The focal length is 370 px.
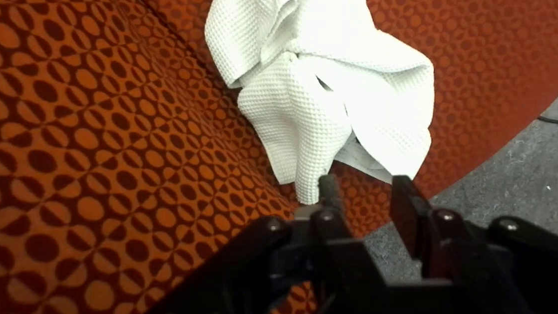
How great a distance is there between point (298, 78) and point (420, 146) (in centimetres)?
16.6

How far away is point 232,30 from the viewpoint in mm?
399

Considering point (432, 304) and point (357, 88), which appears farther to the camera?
point (357, 88)

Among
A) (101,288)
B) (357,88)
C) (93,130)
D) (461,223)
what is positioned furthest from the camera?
(357,88)

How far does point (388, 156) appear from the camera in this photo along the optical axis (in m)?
0.41

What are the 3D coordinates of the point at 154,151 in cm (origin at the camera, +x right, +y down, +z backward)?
(-7.9, -0.4, -23.9)

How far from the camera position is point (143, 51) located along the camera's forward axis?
0.918 ft

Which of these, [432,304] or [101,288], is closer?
[432,304]

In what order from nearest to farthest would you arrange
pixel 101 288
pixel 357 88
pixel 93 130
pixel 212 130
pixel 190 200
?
pixel 101 288, pixel 93 130, pixel 190 200, pixel 212 130, pixel 357 88

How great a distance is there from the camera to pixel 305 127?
1.280 feet

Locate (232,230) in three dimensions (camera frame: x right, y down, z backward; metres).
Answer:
(-0.031, 0.050, -0.254)

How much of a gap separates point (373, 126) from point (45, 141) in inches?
12.54

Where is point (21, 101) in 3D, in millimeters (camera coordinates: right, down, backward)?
(-120, -26, -177)

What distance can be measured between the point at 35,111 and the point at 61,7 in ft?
0.24

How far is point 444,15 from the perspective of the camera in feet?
1.38

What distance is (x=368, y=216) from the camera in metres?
0.47

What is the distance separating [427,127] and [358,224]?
5.91 inches

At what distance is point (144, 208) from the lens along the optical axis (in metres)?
0.21

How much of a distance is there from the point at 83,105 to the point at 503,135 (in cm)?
44.3

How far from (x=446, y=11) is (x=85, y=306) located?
449mm

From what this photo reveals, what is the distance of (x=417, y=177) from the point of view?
0.45 m

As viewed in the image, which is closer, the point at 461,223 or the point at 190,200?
the point at 461,223

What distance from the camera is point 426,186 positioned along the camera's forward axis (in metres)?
0.45
